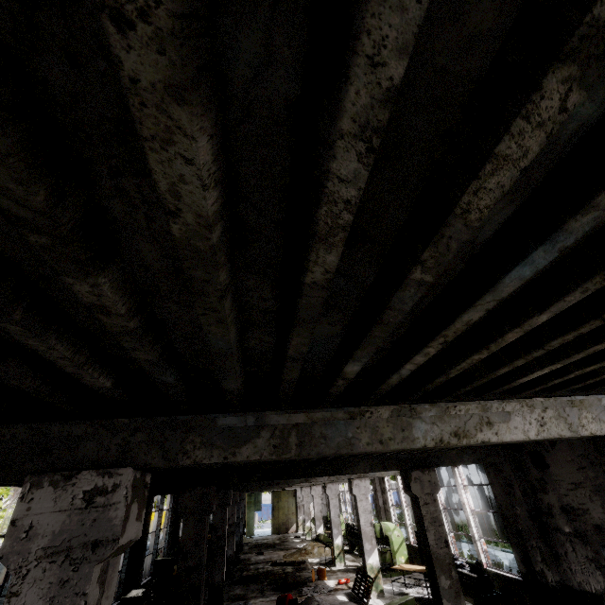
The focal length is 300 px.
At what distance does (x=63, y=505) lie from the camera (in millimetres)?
2434

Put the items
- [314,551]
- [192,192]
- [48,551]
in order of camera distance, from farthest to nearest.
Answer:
[314,551] > [48,551] > [192,192]

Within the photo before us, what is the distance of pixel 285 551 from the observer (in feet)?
72.6

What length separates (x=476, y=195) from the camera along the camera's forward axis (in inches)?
42.7

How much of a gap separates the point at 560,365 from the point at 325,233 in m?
3.14

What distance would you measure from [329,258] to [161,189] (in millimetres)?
692

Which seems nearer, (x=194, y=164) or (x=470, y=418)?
(x=194, y=164)

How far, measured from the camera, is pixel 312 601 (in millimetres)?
10555

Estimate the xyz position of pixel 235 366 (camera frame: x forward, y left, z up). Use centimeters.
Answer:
(235, 52, -50)

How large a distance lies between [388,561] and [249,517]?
2328cm

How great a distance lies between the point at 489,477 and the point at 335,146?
1252cm

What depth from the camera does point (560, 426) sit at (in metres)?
3.41

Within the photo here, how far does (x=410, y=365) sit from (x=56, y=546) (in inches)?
123

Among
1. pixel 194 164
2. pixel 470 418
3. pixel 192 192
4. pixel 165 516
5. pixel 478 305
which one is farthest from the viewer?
pixel 165 516

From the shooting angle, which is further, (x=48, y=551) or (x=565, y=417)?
(x=565, y=417)

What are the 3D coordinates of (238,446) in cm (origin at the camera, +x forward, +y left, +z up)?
(289, 61, -138)

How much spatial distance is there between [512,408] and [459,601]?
700cm

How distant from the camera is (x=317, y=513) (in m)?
22.6

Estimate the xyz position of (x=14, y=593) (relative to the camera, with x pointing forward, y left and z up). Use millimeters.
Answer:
(2143, 2039, -2059)

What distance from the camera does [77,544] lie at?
2.32m

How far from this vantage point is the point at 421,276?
1491 mm

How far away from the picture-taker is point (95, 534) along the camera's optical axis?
236 centimetres

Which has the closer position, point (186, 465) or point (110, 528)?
point (110, 528)
